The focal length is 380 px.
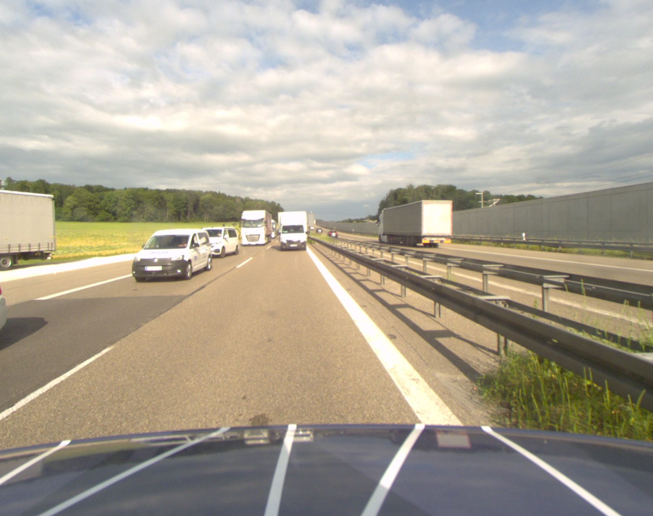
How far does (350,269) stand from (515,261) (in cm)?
944

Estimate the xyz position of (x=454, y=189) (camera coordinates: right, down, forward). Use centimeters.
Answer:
(963, -533, 3001)

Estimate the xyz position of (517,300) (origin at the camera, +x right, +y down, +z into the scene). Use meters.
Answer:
(4.31, 0.94, 9.21)

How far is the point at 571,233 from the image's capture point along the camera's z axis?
118ft

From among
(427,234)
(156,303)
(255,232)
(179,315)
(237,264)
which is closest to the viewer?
(179,315)

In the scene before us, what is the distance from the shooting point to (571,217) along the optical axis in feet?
118

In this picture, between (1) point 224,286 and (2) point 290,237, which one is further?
(2) point 290,237

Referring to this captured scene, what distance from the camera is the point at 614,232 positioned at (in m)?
31.6

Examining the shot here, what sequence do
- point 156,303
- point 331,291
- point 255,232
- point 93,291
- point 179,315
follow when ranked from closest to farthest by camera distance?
point 179,315, point 156,303, point 331,291, point 93,291, point 255,232

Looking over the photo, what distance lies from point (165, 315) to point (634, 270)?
690 inches

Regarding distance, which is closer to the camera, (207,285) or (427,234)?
(207,285)

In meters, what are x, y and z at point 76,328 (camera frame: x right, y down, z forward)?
(-4.67, 1.31, 6.68)

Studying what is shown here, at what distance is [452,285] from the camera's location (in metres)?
10.6

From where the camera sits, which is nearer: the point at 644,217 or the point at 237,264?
the point at 237,264

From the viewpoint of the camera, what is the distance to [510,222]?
44830 mm

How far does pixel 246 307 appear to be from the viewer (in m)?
8.30

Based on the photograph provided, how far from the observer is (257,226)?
40433 mm

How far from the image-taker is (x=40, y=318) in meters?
7.47

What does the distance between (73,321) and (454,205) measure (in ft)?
91.6

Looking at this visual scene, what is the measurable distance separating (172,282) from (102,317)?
527 cm

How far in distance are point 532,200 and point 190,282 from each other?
39.0 m

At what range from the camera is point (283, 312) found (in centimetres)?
766

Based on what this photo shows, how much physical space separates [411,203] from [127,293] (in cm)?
2870
